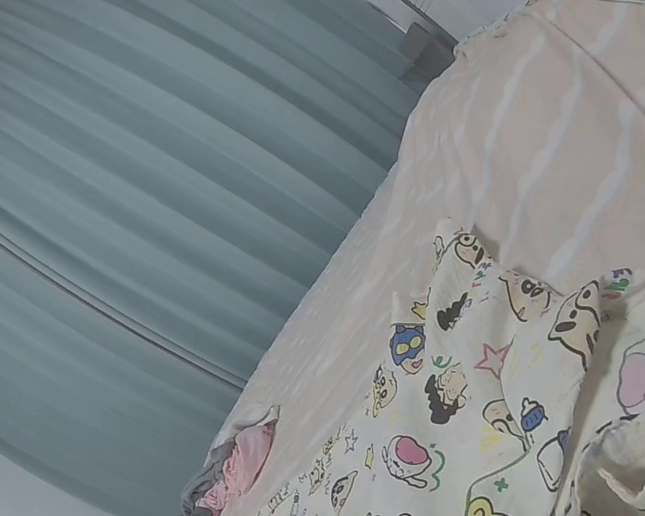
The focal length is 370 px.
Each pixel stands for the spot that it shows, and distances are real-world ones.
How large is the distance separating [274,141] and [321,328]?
0.979 meters

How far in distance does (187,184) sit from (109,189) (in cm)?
37.5

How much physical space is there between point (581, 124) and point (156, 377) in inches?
79.86

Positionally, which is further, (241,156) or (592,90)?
(241,156)

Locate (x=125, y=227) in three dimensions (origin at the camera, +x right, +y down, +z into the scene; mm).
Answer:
(-886, -162, 1664)

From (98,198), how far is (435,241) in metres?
1.720

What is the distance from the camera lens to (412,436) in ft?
0.834

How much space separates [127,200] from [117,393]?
1.001 meters

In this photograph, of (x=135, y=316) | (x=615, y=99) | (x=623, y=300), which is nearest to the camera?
(x=623, y=300)

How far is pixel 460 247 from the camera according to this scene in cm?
32.0

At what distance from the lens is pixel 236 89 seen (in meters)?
1.517

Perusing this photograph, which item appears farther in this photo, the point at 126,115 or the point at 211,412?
the point at 211,412

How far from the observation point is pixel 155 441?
6.363 feet

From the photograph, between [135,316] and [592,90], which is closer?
[592,90]

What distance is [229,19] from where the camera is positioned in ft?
4.781

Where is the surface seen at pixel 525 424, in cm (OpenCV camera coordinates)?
(10.5, 8.5, 16.3)

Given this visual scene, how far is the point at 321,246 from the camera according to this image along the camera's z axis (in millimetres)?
1659

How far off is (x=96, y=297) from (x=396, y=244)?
5.481 ft

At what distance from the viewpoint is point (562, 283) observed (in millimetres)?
217

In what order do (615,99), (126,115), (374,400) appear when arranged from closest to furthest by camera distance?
(615,99), (374,400), (126,115)

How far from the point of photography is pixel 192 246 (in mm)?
1675

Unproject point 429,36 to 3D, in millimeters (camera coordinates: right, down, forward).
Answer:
(320, -766, 1184)

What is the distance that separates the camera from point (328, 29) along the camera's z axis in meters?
1.467
